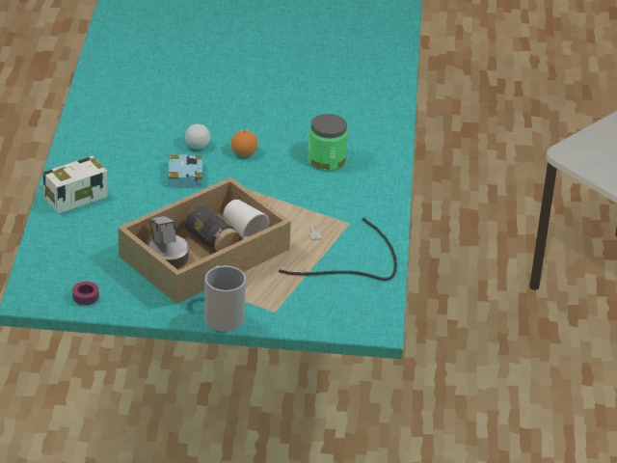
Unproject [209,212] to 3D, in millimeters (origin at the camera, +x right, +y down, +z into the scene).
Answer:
(-208, -40, 4121)

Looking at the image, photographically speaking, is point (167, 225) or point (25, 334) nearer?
point (167, 225)

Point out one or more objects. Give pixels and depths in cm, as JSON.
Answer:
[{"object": "cup", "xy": [245, 218], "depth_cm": 407.3}]

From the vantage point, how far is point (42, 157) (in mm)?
5921

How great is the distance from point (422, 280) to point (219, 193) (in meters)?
1.45

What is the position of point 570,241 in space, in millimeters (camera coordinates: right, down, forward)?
(763, 30, 5704)

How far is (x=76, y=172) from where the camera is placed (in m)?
4.21

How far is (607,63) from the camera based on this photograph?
6509 millimetres

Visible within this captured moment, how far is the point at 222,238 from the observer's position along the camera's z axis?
406.6cm

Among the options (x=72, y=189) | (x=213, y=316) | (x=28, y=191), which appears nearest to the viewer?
(x=213, y=316)

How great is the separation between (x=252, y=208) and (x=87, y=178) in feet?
1.24

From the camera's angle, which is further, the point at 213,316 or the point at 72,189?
the point at 72,189

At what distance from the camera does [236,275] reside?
3.92m

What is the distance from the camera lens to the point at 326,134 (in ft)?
14.17

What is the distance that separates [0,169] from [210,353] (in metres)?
1.05

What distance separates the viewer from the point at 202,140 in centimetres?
438.9

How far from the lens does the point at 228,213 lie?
4110 mm

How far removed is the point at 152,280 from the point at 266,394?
1.16 meters
